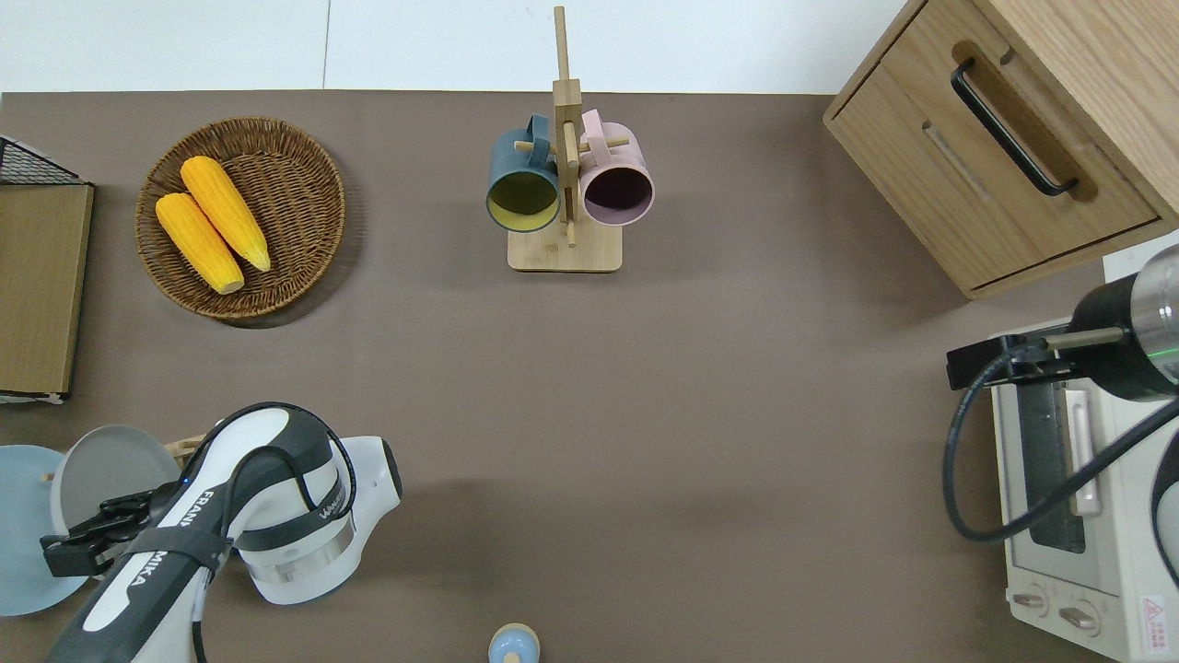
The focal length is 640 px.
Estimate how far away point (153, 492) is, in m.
0.632
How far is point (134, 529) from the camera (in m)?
0.620
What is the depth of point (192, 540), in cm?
43.9
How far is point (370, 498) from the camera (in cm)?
61.8
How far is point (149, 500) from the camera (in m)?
0.623
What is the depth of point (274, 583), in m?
0.546
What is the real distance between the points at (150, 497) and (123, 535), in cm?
3.8
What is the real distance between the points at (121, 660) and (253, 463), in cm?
15.2
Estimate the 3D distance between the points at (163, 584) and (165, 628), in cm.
2.7
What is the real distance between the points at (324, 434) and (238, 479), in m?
0.080
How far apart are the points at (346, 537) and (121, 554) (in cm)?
23.1
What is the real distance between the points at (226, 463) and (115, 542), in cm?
21.6
